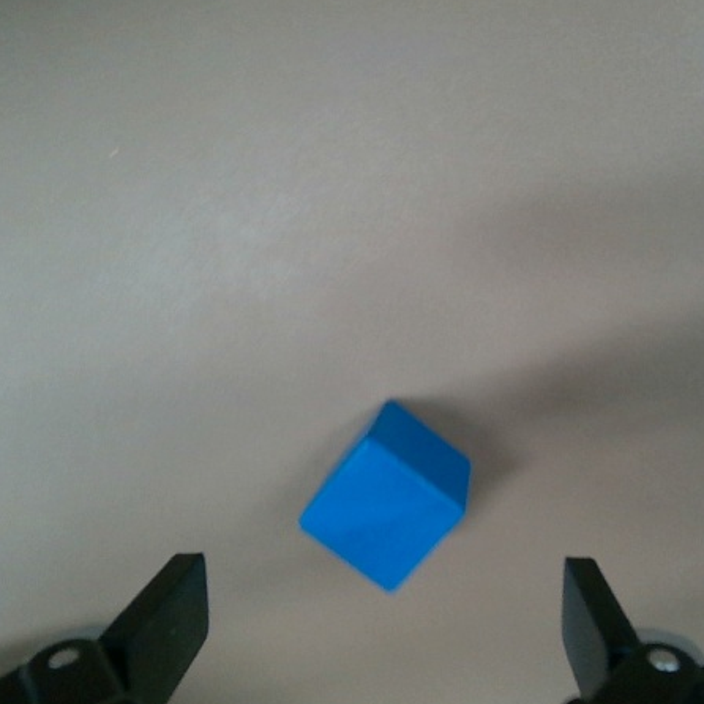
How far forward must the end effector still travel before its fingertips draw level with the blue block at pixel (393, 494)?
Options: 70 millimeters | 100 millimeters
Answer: 70 millimeters
